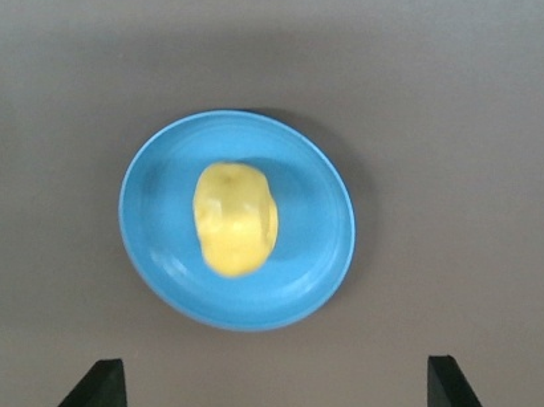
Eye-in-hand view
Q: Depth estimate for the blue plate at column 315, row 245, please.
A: 17.2 inches
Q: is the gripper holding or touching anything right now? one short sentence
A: The gripper isn't holding or touching anything.
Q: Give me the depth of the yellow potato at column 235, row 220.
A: 15.6 inches
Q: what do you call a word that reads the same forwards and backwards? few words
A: a palindrome
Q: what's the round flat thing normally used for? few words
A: serving food
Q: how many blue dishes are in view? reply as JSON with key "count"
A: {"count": 1}
